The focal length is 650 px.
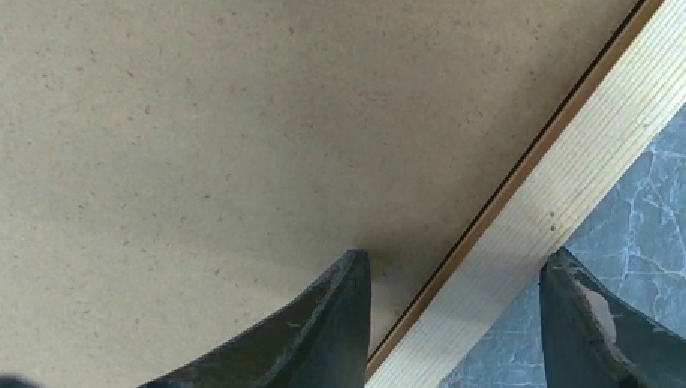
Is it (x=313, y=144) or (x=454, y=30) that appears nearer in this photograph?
(x=454, y=30)

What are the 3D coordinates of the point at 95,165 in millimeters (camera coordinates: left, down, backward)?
(55, -7, -159)

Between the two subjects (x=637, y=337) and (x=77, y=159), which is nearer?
(x=637, y=337)

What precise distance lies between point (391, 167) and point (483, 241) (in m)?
0.03

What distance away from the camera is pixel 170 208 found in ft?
0.53

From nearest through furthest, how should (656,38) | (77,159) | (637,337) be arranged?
(637,337), (656,38), (77,159)

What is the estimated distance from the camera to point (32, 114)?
15.5 cm

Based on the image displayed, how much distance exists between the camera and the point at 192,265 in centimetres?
16.8

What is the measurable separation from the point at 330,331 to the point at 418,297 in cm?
6.0

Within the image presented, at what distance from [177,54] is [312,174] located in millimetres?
37

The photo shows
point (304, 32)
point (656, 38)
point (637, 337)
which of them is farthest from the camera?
point (304, 32)

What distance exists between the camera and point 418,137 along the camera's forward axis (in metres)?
0.14

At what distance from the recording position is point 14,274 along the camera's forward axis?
184 mm

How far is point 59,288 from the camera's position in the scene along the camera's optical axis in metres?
0.18

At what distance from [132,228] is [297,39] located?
0.07 metres

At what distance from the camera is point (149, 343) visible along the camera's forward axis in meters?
0.19

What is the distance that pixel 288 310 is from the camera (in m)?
0.11

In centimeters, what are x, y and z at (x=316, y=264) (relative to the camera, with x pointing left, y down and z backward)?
(0.6, 1.7, -15.9)

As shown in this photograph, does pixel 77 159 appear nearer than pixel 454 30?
No

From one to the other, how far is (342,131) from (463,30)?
0.03 m

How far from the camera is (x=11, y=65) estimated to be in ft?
0.49

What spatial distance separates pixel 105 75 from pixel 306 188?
0.155 ft

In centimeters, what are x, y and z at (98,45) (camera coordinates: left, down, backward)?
(4.9, -3.0, -14.2)
